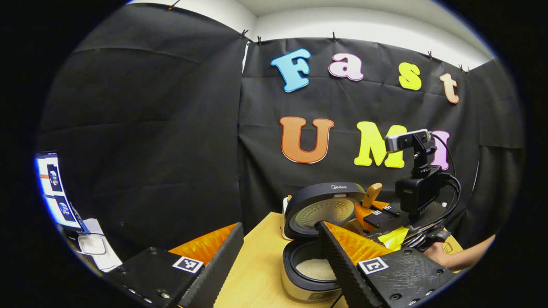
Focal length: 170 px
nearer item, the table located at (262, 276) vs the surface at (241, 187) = table located at (262, 276)
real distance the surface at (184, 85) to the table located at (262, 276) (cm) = 96.2
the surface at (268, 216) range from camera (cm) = 77.3
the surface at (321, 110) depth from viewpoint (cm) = 92.4
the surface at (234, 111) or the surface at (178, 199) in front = surface at (178, 199)
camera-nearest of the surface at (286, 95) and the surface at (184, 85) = surface at (184, 85)
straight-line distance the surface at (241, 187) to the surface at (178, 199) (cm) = 46.3
